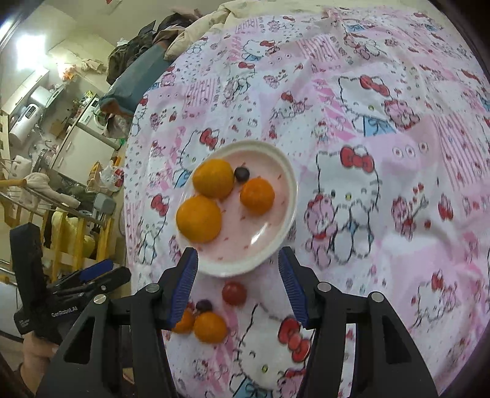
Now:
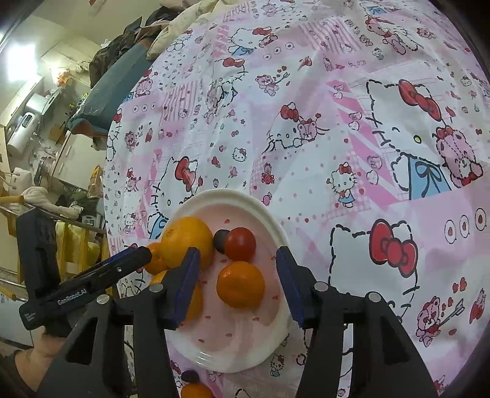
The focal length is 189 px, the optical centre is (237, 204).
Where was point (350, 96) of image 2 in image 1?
[327, 87]
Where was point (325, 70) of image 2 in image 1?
[312, 72]
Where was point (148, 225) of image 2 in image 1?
[173, 178]
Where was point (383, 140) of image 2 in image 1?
[347, 109]
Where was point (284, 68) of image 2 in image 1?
[283, 71]
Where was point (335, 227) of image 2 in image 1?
[318, 153]
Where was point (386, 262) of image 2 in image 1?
[353, 166]
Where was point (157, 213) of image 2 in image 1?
[182, 169]
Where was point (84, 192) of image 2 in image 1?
[82, 187]
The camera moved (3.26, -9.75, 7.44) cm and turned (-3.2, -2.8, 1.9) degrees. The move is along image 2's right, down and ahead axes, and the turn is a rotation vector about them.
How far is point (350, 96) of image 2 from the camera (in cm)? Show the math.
Same point in image 1: (327, 87)
Lens distortion: too large to triangulate
Depth ≈ 15.3 cm
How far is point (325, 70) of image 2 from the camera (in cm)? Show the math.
Same point in image 1: (312, 72)
Lens distortion: too large to triangulate
Depth ≈ 17.7 cm
